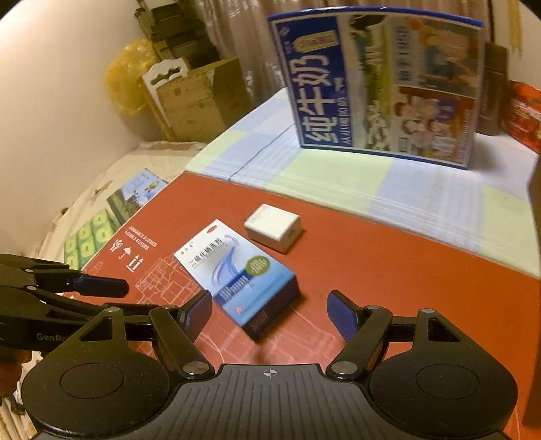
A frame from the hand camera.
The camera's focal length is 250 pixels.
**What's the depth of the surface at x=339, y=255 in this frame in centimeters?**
25.6 centimeters.

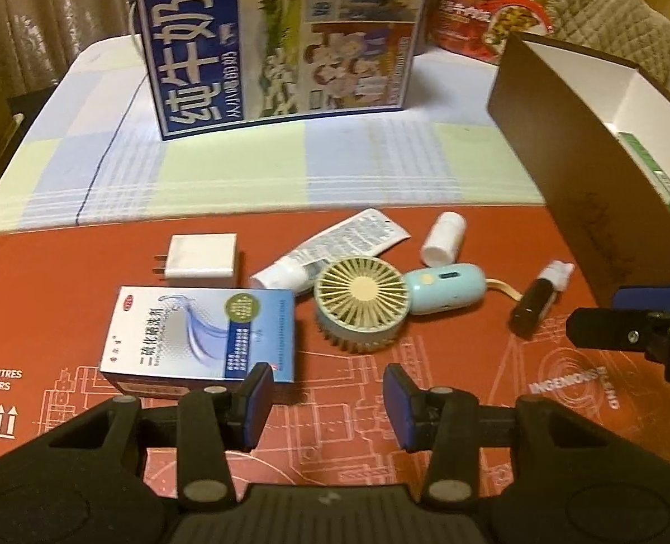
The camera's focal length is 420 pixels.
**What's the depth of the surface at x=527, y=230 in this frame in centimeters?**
36.7 centimeters.

